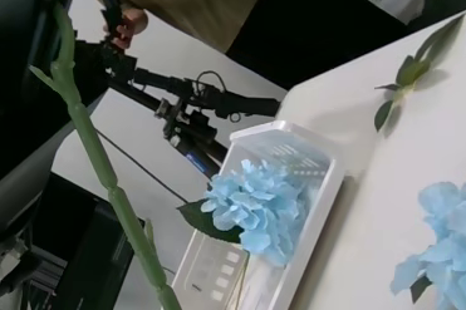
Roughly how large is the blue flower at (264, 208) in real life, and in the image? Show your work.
True span ~ 14.0 cm
Edge pixels: (211, 186), (303, 225)
Span in the image = sqrt((303 - 211)**2 + (225 - 186)**2) = 100 px
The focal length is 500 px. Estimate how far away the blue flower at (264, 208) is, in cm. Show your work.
Distance = focal length * true span / span in the image = 500 * 14.0 / 100 = 70.0 cm
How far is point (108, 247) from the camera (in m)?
2.167
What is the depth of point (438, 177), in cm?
49.8
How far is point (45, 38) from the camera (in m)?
0.170
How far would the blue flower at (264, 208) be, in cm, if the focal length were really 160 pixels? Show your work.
Distance = focal length * true span / span in the image = 160 * 14.0 / 100 = 22.4 cm
